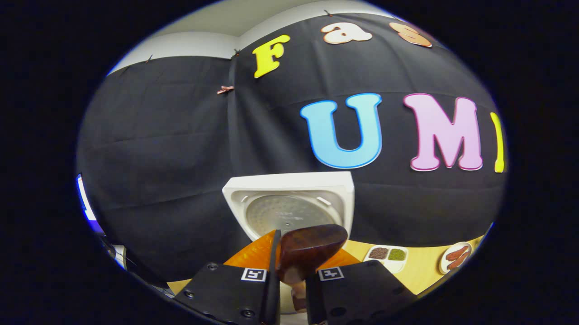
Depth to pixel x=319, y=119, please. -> 0.539 meters
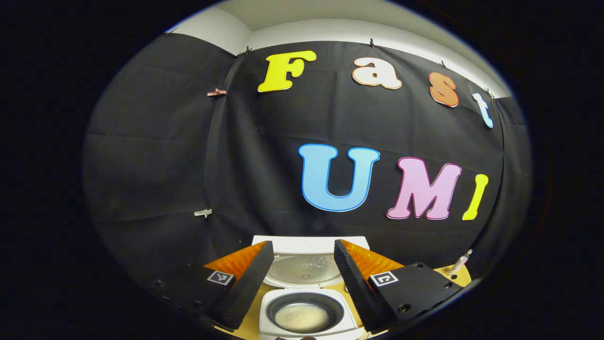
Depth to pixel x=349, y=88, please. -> 0.554 meters
